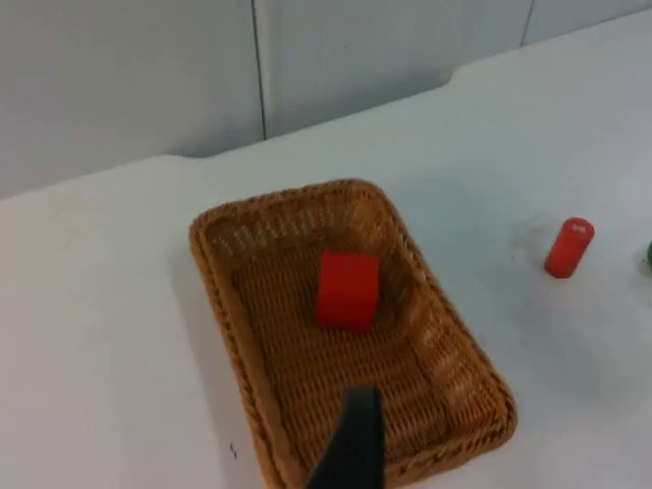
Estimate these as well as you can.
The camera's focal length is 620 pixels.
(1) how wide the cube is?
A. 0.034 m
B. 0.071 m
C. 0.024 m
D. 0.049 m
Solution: D
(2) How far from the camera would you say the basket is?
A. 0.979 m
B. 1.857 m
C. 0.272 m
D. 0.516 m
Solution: D
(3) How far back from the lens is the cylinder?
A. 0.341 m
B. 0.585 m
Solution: B
